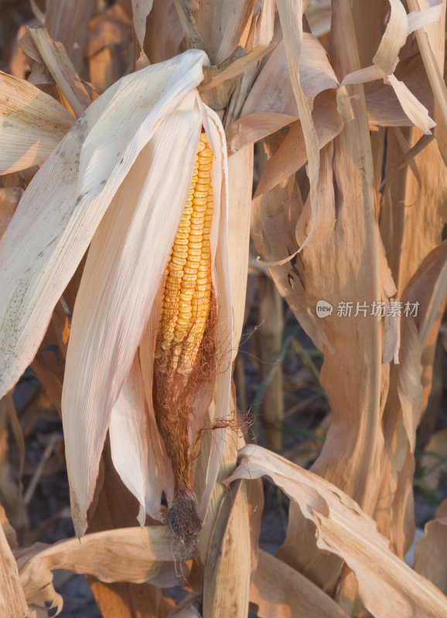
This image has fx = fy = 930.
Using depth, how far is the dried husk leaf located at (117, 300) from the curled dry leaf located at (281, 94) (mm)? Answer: 173 millimetres
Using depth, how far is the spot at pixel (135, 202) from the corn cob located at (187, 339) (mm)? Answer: 99 millimetres
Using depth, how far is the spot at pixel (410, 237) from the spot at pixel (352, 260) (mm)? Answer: 120 millimetres
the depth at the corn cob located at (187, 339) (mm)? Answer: 622 millimetres
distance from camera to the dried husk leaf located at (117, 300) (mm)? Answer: 592 millimetres
